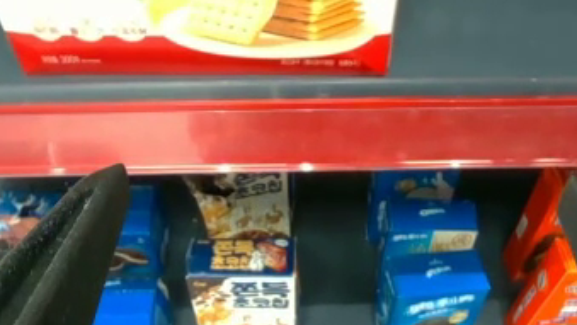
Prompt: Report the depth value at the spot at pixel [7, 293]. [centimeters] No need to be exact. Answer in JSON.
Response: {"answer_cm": 9}

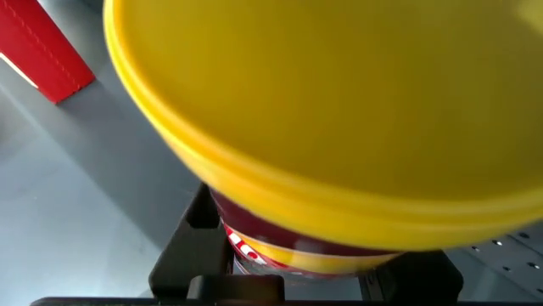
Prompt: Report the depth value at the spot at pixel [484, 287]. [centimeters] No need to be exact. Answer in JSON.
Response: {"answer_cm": 19}

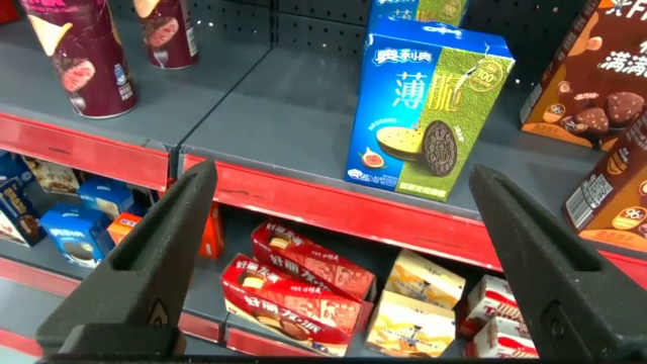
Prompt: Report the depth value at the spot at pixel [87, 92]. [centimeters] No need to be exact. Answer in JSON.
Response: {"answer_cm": 33}

